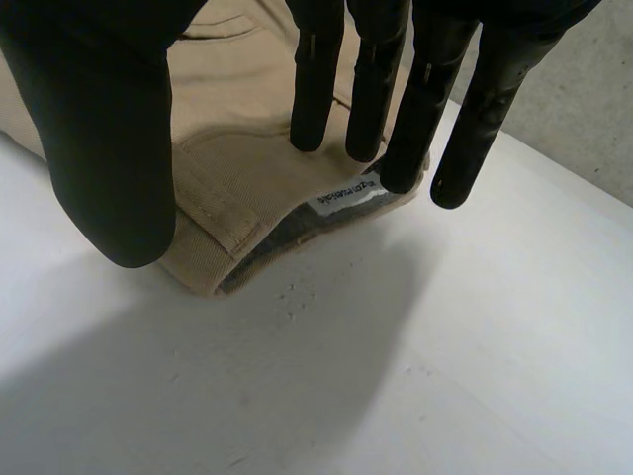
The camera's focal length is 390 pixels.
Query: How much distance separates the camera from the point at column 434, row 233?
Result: About 0.346 meters.
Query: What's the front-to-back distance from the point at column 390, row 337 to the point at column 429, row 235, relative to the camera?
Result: About 0.087 meters.
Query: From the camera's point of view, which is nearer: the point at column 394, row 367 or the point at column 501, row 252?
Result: The point at column 394, row 367.
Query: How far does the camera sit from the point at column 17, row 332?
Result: About 0.178 meters.
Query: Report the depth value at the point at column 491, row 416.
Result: About 0.241 meters.
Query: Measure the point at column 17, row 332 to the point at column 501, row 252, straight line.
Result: About 0.368 meters.
